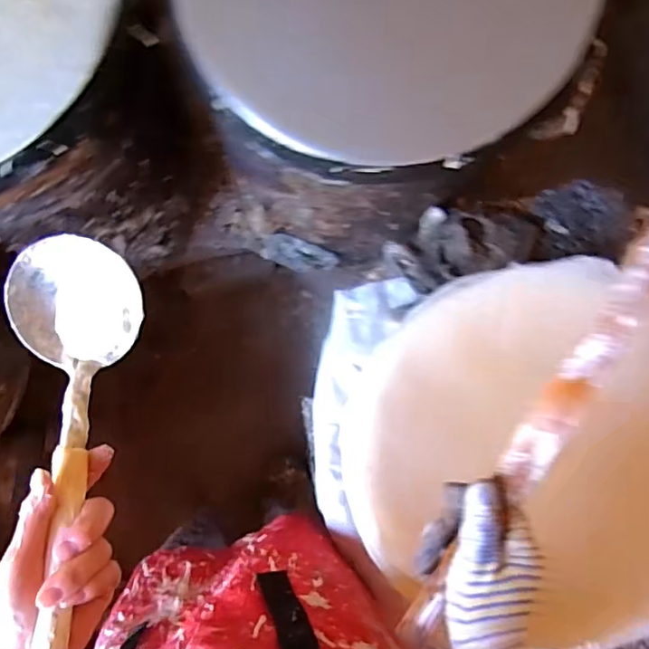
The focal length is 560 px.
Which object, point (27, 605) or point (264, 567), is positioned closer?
point (27, 605)

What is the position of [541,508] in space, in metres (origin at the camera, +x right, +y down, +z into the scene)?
(0.234, 0.208, 0.638)

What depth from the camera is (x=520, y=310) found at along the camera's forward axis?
0.60 meters

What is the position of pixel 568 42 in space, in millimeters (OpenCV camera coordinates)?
(218, -255, 577)

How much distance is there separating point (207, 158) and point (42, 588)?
2.279 feet

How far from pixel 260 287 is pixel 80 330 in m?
0.92

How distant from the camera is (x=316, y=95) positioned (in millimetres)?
625

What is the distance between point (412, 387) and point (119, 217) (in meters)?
0.41

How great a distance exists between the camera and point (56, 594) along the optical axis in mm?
303

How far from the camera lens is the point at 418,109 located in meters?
0.62

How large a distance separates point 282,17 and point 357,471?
0.47 m

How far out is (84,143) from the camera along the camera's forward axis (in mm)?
546

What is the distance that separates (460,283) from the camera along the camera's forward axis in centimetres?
63.9

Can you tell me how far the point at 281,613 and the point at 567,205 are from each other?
1.881 feet

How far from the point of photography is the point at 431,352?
0.60 meters

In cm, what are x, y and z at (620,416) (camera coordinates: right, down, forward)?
(30.9, 10.4, 63.7)

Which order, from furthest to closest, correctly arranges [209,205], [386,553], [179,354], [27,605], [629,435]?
[179,354], [209,205], [629,435], [386,553], [27,605]

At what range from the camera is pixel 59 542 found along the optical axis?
31.6cm

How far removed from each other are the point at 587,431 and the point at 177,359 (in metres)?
0.91

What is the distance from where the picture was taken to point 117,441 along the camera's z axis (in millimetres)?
1227

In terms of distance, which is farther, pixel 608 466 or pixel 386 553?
pixel 608 466

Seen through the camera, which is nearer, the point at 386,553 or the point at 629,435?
the point at 386,553

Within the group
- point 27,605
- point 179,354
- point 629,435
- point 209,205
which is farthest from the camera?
point 179,354
